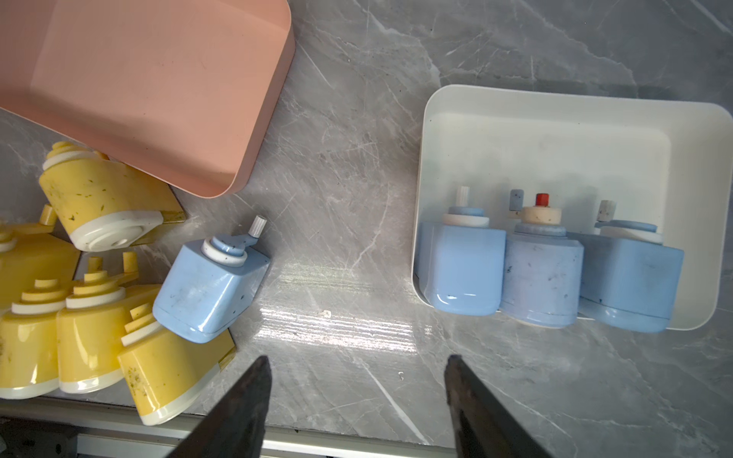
Q1. Before approaching the white tray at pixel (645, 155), how far must I move horizontally and vertically to be lined up? A rough figure will do. Spell it out.
A1. Right by twenty-nine centimetres; up by three centimetres.

Q2. What is the lateral distance, with direction, from the gripper tips to the light blue pencil sharpener at pixel (632, 269)? A rough figure will do. Spell it out.
A2. Right by twenty centimetres.

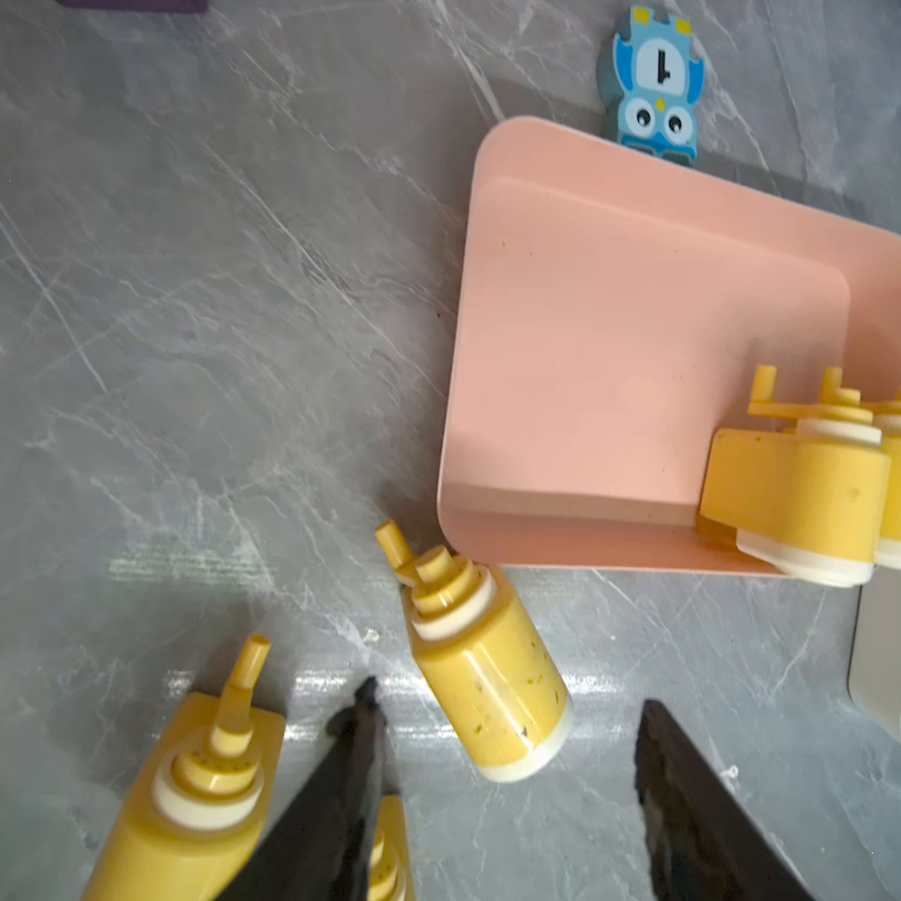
Q3. Before approaching the seemingly pink tray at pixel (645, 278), how far must I move horizontally and vertically to be lined up? A rough figure will do. Spell it out.
A3. Right by seven centimetres; up by three centimetres.

Q4. What is the lateral distance, with direction, from the gripper tips to the small blue cartoon-faced toy? A rough figure will do. Spell it out.
A4. Right by seven centimetres.

